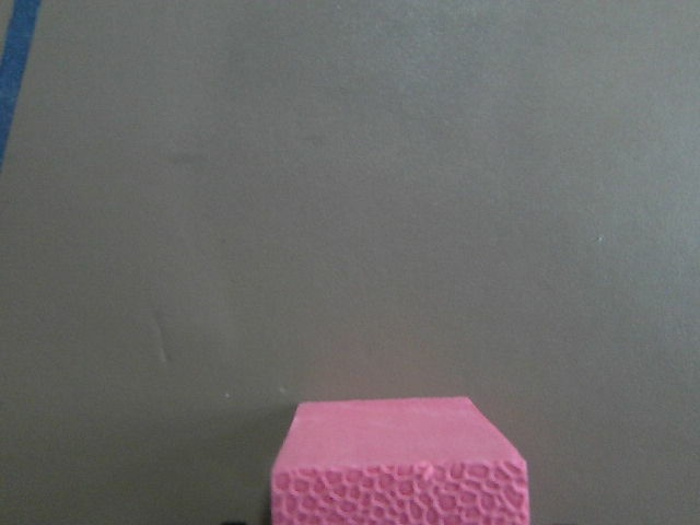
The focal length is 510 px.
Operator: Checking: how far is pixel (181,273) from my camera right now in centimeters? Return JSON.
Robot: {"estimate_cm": 18.2}
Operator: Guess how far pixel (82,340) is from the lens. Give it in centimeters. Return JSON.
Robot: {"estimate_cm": 18.2}
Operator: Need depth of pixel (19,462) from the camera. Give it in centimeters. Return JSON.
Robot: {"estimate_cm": 18.0}
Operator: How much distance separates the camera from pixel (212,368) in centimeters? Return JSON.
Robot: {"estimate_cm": 18.1}
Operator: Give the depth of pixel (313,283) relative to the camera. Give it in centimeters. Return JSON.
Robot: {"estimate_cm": 18.2}
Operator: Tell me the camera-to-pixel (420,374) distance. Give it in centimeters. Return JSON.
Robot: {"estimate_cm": 18.0}
